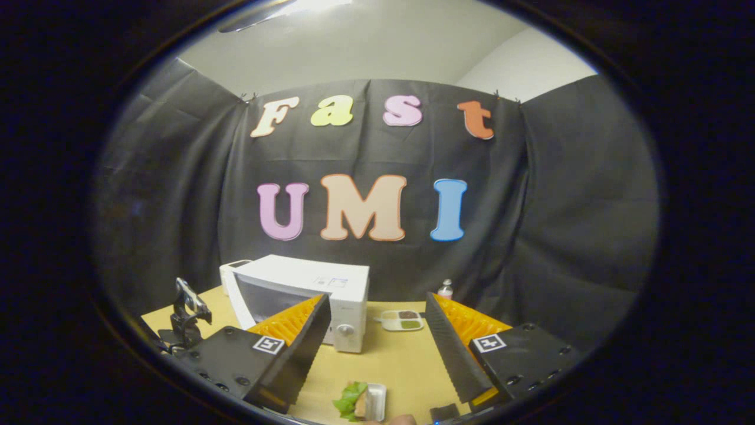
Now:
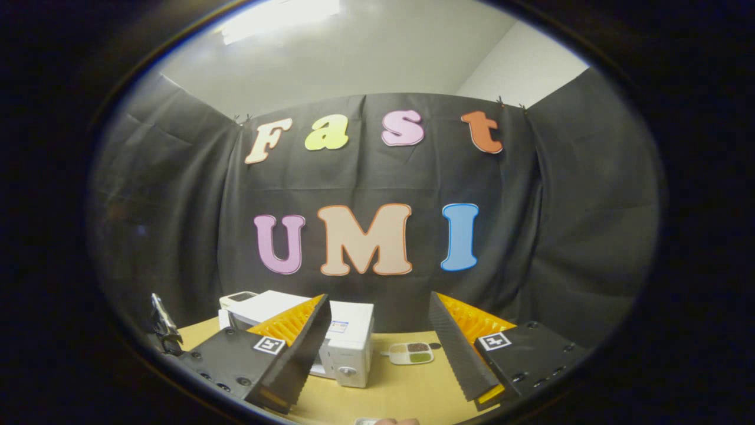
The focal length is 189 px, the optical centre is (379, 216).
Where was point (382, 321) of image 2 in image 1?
[376, 285]
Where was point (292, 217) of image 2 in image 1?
[296, 185]
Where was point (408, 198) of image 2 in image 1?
[404, 171]
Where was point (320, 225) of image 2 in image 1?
[323, 192]
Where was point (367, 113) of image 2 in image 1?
[371, 96]
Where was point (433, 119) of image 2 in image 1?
[432, 105]
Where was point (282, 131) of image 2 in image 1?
[288, 108]
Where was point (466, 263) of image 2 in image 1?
[454, 235]
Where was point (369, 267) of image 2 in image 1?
[365, 232]
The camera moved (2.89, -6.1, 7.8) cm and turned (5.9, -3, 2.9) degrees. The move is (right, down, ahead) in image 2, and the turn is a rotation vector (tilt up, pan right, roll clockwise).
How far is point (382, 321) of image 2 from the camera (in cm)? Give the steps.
In image 1: (376, 285)
Lens distortion: too large to triangulate
Estimated depth ≈ 67.1 cm
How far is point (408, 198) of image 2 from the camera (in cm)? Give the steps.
In image 1: (404, 171)
Lens distortion: too large to triangulate
Estimated depth ≈ 72.3 cm
